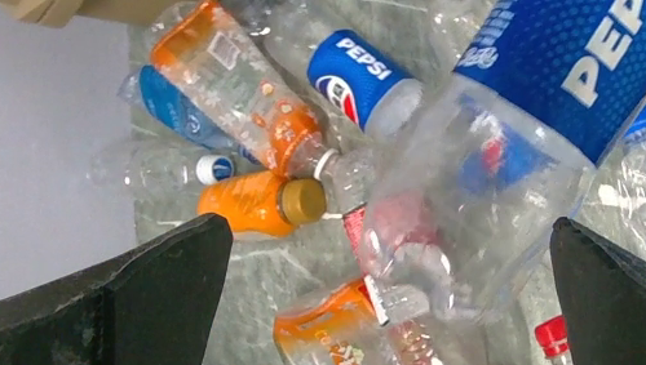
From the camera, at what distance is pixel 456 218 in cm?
15.6

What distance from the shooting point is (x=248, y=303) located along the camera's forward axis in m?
0.594

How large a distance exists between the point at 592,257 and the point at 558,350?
25.4cm

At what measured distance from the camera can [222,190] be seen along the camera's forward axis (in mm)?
535

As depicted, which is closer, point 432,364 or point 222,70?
point 432,364

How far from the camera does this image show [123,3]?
526mm

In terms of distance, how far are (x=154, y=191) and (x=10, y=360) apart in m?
0.625

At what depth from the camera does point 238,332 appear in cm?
60.7

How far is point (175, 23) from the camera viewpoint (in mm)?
527

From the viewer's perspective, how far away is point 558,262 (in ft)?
0.438

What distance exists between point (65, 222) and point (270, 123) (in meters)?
0.337

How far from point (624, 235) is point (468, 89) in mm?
250

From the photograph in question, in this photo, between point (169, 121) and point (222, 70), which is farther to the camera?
point (169, 121)

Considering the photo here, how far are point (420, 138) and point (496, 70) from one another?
0.030 meters

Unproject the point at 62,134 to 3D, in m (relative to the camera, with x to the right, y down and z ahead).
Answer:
(-0.295, -0.056, 0.692)

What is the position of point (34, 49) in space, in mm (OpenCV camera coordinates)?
(-320, -151, 676)

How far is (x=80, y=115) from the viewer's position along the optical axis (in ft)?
2.324

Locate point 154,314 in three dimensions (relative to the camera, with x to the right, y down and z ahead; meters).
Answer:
(-0.032, 0.025, 0.114)

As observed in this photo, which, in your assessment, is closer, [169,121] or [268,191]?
[268,191]

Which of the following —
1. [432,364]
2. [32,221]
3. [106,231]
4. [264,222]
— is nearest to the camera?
[432,364]

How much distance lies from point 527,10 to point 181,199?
0.569 m

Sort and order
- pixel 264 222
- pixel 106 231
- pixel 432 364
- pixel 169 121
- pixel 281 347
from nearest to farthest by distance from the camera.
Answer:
1. pixel 432 364
2. pixel 281 347
3. pixel 264 222
4. pixel 169 121
5. pixel 106 231

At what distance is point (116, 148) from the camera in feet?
2.293
